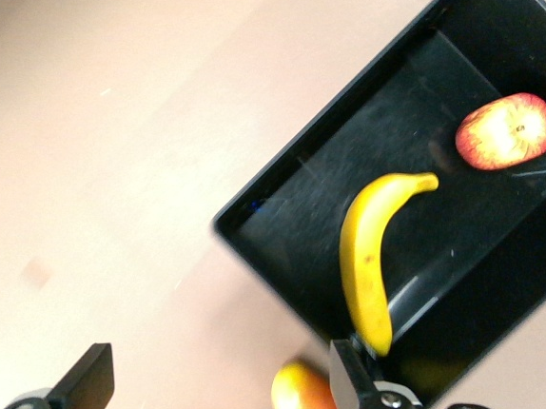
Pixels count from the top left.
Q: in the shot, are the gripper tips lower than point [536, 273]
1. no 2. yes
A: 2
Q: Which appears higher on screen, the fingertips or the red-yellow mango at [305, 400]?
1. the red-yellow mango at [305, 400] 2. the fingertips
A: 2
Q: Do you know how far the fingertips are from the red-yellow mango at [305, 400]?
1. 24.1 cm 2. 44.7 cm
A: 1
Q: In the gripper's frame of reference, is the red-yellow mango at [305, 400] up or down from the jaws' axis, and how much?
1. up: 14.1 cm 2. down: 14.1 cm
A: 2
